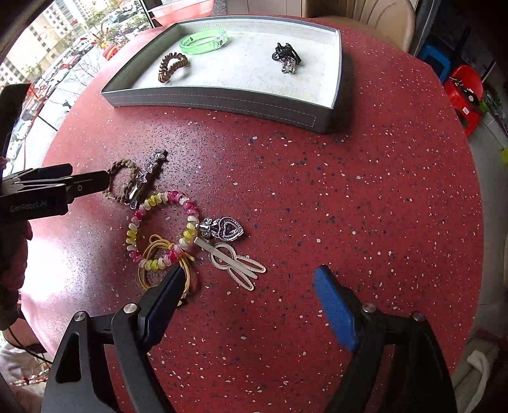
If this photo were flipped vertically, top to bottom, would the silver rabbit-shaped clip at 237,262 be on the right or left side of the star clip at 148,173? right
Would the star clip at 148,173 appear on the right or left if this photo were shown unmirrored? left
